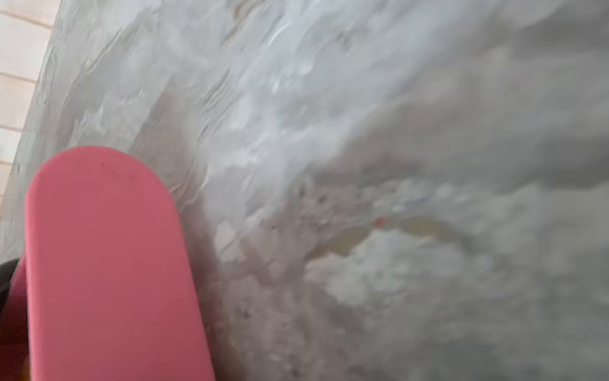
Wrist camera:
the surface at [273, 44] further from lens than the surface at [401, 366]
Answer in JSON.
Answer:
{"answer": true}
Need the camera-distance difference: the surface at [345, 91] minus the surface at [478, 265]. Measure in inches. Round it. Answer in JSON.
Answer:
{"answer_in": 1}
Estimate the distance from the camera to the surface at [441, 111]. Measure in inches. Round it. Answer in JSON.
Answer:
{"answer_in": 4}
Say how far the surface at [401, 366] is from the surface at [441, 111]. Measure in inches. Round it. Answer in JSON.
Answer:
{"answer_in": 2}
Tell me how far it is between the surface at [478, 265] and the surface at [273, 44]. Measure in inches. Round it. Answer in JSON.
Answer:
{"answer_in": 3}
For the log: distance between the surface at [102, 327] and the surface at [345, 91]? Measure in inches. Round it. Answer in JSON.
Answer:
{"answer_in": 3}
